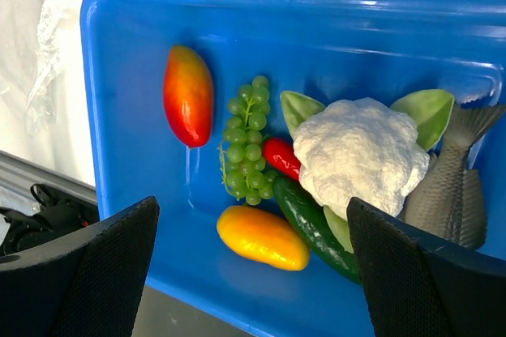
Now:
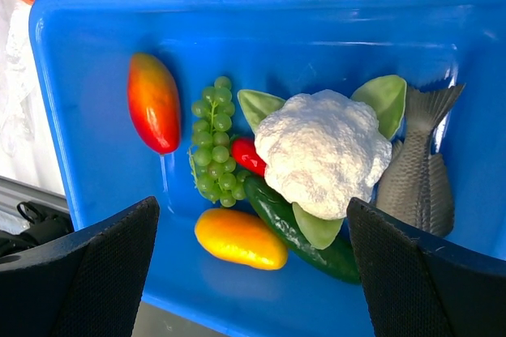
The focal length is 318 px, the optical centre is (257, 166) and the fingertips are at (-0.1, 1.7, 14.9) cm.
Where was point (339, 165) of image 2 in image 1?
[380, 173]
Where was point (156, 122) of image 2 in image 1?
[190, 116]
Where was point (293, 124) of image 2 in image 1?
[336, 129]
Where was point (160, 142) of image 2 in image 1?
[192, 135]
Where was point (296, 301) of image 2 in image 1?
[316, 303]
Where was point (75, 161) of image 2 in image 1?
[109, 148]
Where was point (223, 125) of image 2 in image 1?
[258, 124]
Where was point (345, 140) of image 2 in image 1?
[388, 149]
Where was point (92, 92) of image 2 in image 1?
[132, 81]
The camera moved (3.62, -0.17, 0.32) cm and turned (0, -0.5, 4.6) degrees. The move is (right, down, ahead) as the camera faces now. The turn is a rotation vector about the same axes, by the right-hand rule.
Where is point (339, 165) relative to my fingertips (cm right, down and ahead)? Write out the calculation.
In image 1: (380, 173)
Lens distortion: small
Corrected for the turn = (380, 173) rotated by (0, 0.5, -4.6) degrees = (383, 163)
Shift in x = 383 − 339 = 44 px
Pixels from centre = 383 − 257 = 126 px
Depth = (focal length × move right − pixels from centre × move ahead) / shift = (318 × 3.62 − 126 × 0.32) / 44 = (1151.16 − 40.32) / 44 = 1110.84 / 44 = 25.2 cm
Right of the camera = (x − centre x) × depth / focal length = (339 − 257) × 25.2 / 318 = 6.5 cm
Down from the camera = (y − centre y) × depth / focal length = (165 − 166) × 25.2 / 318 = -0.1 cm
From the fingertips = (right, down, depth) − fingertips = (6.5, -0.1, 25.2) − (-0.1, 1.7, 14.9) = (6.6, -1.8, 10.3) cm
Would the fingertips close on that exact spot? no
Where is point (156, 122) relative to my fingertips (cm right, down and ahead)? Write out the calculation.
In image 1: (190, 116)
Lens distortion: small
Corrected for the turn = (190, 116) rotated by (0, 0.5, -4.6) degrees = (189, 122)
Shift in x = 189 − 156 = 33 px
Pixels from centre = 189 − 257 = -68 px
Depth = (focal length × move right − pixels from centre × move ahead) / shift = (318 × 3.62 − (-68) × 0.32) / 33 = (1151.16 − (-21.76)) / 33 = 1172.92 / 33 = 35.5 cm
Right of the camera = (x − centre x) × depth / focal length = (156 − 257) × 35.5 / 318 = -11.3 cm
Down from the camera = (y − centre y) × depth / focal length = (122 − 166) × 35.5 / 318 = -4.9 cm
From the fingertips = (right, down, depth) − fingertips = (-11.3, -4.9, 35.5) − (-0.1, 1.7, 14.9) = (-11.2, -6.6, 20.6) cm
Would the fingertips close on that exact spot? no
